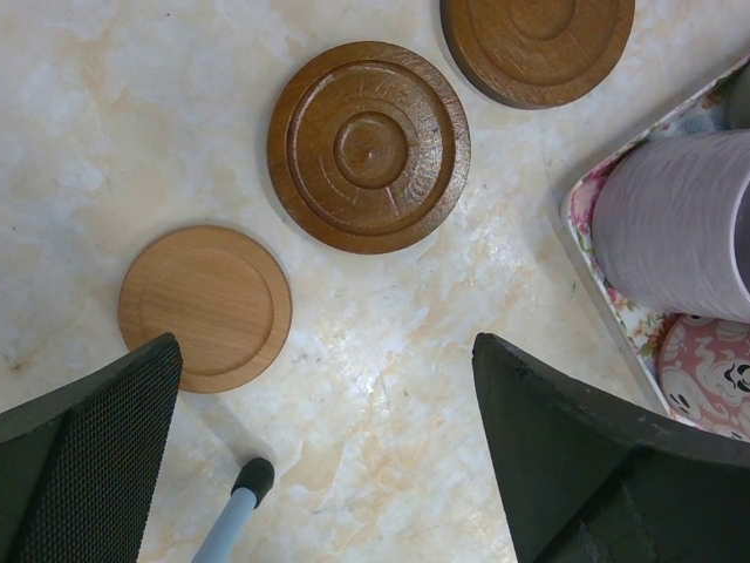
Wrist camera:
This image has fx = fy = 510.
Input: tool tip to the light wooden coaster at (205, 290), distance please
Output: ~13.5 centimetres
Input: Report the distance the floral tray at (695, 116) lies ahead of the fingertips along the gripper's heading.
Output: ~19.1 centimetres
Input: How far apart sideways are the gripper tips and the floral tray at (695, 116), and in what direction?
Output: 22.3 centimetres right
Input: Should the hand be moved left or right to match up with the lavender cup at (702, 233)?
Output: right
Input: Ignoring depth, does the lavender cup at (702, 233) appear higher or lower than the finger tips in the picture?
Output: higher
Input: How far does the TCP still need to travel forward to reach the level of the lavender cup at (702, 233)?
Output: ~8.5 centimetres
